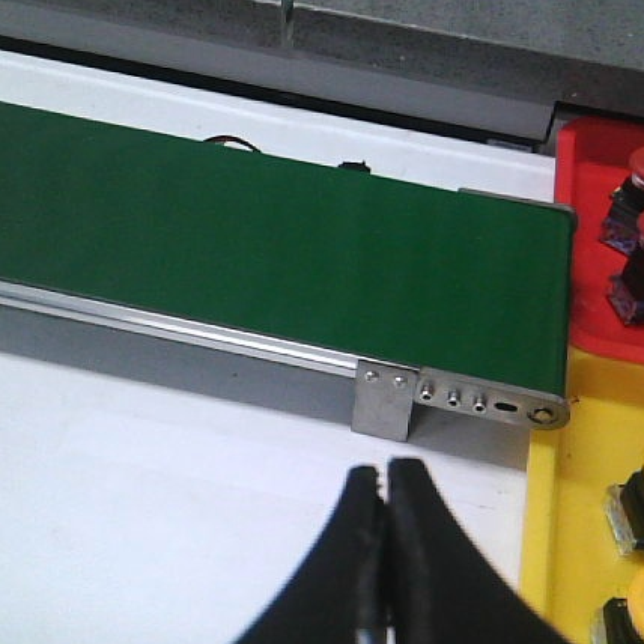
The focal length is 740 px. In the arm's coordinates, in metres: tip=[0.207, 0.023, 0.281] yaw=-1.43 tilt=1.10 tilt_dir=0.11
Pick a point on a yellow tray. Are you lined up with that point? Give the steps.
Yellow tray: at (565, 578)
Spot straight below the gripper: below the picture
Gap right in the picture ≈ 0.106 m
Gap up in the picture ≈ 0.108 m
Picture right, in the arm's axes = (cos(yaw), sin(yaw)) = (cos(-1.43), sin(-1.43)) = (0.140, -0.990)
Picture up, in the arm's axes = (-sin(yaw), cos(yaw)) = (0.990, 0.140)
Move = gap right * picture right + gap up * picture up = 0.106 * (0.140, -0.990) + 0.108 * (0.990, 0.140) = (0.122, -0.090) m
Goal = tip + move = (0.207, 0.023) + (0.122, -0.090) = (0.329, -0.067) m
Distance to move = sqrt(0.122^2 + (-0.090)^2) = 0.152 m
Lined up (within 0.02 m)? 0.152 >= 0.02, so no
